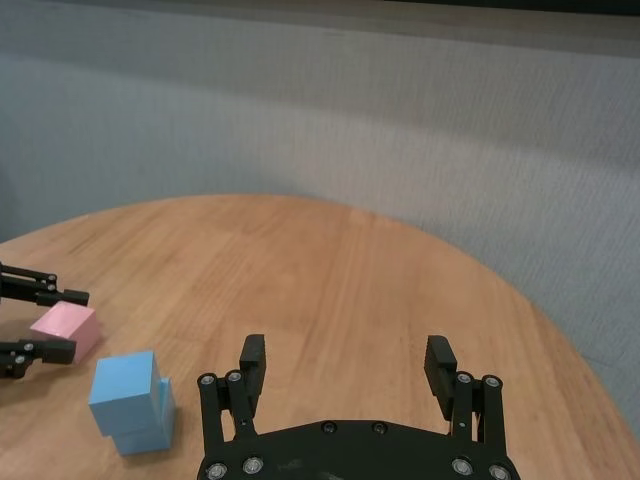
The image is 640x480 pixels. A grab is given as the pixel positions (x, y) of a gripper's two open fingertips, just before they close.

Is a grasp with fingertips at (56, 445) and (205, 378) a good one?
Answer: Yes

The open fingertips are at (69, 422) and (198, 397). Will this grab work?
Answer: Yes

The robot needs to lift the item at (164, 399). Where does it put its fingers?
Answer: [[85, 417], [185, 397]]

